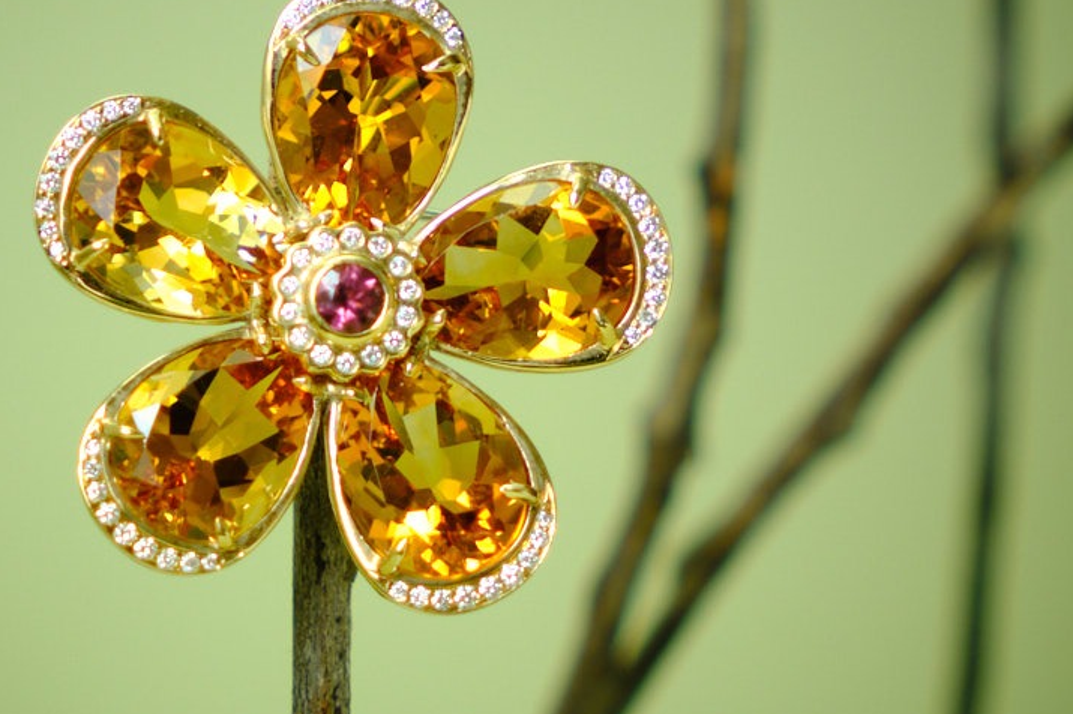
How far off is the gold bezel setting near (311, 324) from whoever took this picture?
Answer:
14.0 centimetres
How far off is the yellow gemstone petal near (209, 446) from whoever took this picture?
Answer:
14.3 centimetres
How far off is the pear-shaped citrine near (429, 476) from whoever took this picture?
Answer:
14.5 centimetres
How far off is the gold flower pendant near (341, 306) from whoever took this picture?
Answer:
14.0 centimetres
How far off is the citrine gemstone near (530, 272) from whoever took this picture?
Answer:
14.7 centimetres
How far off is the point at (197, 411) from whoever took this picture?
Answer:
14.3 centimetres
